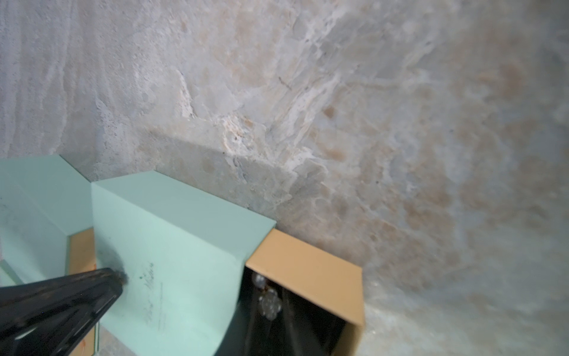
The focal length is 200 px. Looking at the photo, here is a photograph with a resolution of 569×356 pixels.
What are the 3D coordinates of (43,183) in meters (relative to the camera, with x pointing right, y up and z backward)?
(-0.169, -0.004, -0.146)

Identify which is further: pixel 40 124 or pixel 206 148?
pixel 40 124

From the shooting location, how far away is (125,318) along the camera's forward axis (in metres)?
0.116

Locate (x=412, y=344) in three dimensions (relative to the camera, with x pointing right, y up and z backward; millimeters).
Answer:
(65, -72, -92)

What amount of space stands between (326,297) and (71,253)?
163 millimetres

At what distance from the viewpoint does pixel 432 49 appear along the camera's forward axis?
0.071m

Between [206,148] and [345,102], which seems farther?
[206,148]

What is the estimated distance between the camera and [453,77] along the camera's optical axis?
7.0cm

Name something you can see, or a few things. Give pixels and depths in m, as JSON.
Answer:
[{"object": "earrings", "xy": [269, 303], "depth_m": 0.089}, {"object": "pulled-out drawer", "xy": [307, 264], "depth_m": 0.083}]

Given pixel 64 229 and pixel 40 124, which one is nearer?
pixel 64 229

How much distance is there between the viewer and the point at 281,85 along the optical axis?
0.093 meters

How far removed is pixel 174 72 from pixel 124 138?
62 millimetres

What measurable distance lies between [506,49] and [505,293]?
8.2 centimetres

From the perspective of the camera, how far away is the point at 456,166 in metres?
0.075

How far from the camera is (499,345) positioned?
80 mm

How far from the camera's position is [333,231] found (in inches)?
3.81

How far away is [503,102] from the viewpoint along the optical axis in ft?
0.220

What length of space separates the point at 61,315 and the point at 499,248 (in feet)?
0.616
